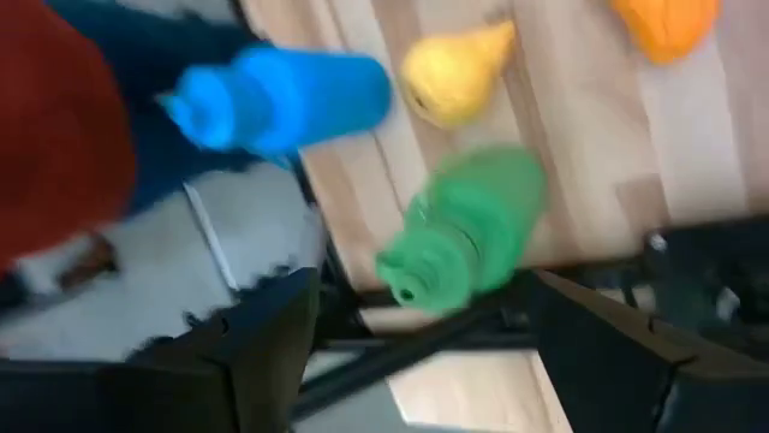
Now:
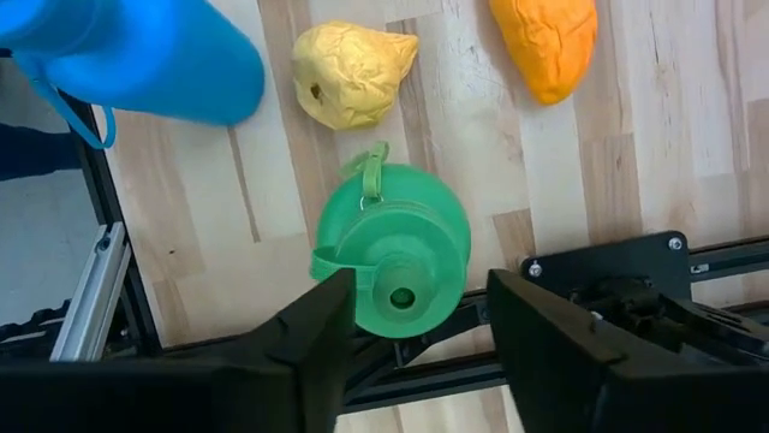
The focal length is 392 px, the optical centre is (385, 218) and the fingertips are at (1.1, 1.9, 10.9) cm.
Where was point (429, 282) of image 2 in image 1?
[438, 282]
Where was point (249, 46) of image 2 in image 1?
[371, 65]
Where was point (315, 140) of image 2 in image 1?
[436, 130]
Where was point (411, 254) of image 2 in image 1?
[429, 263]
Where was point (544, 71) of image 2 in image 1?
[651, 33]
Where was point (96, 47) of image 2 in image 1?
[263, 127]
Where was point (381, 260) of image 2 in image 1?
[409, 265]
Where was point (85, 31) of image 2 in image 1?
[255, 123]
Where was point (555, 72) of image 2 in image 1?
[663, 33]
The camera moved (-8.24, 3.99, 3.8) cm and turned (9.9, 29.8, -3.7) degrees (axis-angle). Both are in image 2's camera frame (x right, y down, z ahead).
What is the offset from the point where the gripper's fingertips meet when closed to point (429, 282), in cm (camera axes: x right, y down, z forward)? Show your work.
In image 1: (438, 282)
Lens distortion: small
With the camera's turn undone = (438, 282) rotated by (-9.9, -29.8, 3.7) degrees = (215, 360)
Shift in x = 215 - 429 = -214 px
Pixels from centre = 215 - 385 = -170 px
Depth = (focal length * move right - pixels from centre * move ahead) / shift = (392 * (-8.24) - (-170) * 3.8) / (-214) = (-3230.08 - (-646)) / (-214) = -2584.08 / (-214) = 12.1 cm
Right of the camera = (x - centre x) * depth / focal length = (429 - 385) * 12.1 / 392 = 1.4 cm
Down from the camera = (y - centre y) * depth / focal length = (282 - 218) * 12.1 / 392 = 2.0 cm
From the fingertips = (right, down, depth) - fingertips = (1.4, 2.0, 12.1) - (1.1, 1.9, 10.9) = (0.3, 0.1, 1.2) cm
Is that point where the fingertips would close? maybe
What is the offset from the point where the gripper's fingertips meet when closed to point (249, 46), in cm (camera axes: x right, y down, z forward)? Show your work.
In image 1: (371, 65)
Lens distortion: small
With the camera's turn undone = (371, 65) rotated by (-9.9, -29.8, 3.7) degrees = (159, 114)
Shift in x = 159 - 249 = -90 px
Pixels from centre = 159 - 385 = -226 px
Depth = (focal length * move right - pixels from centre * move ahead) / shift = (392 * (-8.24) - (-226) * 3.8) / (-90) = (-3230.08 - (-858.8)) / (-90) = -2371.28 / (-90) = 26.3 cm
Right of the camera = (x - centre x) * depth / focal length = (249 - 385) * 26.3 / 392 = -9.1 cm
Down from the camera = (y - centre y) * depth / focal length = (46 - 218) * 26.3 / 392 = -11.5 cm
From the fingertips = (right, down, depth) - fingertips = (-9.1, -11.5, 26.3) - (1.1, 1.9, 10.9) = (-10.2, -13.4, 15.4) cm
Is that point where the fingertips would close? no
